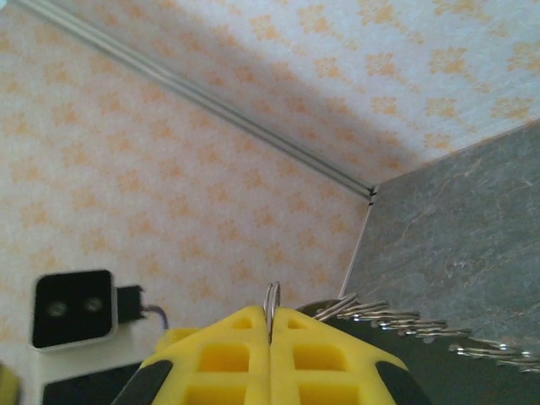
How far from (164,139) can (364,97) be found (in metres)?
0.45

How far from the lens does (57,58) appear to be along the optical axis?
0.72 meters

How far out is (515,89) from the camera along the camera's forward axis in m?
0.45

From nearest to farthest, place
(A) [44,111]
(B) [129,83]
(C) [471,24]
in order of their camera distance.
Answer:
(C) [471,24] < (A) [44,111] < (B) [129,83]

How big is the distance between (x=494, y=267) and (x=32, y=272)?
78.8 centimetres

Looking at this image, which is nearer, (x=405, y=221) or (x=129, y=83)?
(x=405, y=221)

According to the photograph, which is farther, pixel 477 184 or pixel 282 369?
pixel 477 184

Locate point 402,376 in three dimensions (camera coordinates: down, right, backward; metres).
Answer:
(0.032, 0.023, -0.059)

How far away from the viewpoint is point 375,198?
798 mm

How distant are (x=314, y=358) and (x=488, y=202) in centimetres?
51.4

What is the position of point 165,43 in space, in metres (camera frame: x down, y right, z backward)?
(-0.326, -0.225, -0.684)

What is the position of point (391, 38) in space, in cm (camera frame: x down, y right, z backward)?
(-22.6, 16.5, -45.9)

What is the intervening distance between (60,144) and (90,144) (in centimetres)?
5.8

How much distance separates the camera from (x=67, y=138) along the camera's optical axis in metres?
0.70

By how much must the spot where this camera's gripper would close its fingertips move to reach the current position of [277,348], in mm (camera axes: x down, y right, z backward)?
(-4, 0, 26)

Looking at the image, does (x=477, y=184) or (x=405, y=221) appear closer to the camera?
(x=477, y=184)

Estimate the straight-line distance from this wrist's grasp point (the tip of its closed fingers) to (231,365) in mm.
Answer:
23

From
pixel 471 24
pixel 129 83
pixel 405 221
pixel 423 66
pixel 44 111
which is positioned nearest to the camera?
pixel 471 24

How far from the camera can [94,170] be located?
704 millimetres

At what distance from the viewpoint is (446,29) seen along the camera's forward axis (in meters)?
0.41

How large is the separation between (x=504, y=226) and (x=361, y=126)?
0.33 m

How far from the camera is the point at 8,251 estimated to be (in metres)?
0.63

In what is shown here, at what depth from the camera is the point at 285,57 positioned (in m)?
0.58

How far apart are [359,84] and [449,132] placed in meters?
0.18

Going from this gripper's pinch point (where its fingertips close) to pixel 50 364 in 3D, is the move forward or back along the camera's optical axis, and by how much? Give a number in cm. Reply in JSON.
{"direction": "forward", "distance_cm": 7.7}

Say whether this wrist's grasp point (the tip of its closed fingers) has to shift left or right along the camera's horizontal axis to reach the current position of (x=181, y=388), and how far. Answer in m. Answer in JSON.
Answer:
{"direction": "left", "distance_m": 0.016}

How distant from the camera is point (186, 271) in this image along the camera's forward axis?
72.6 centimetres
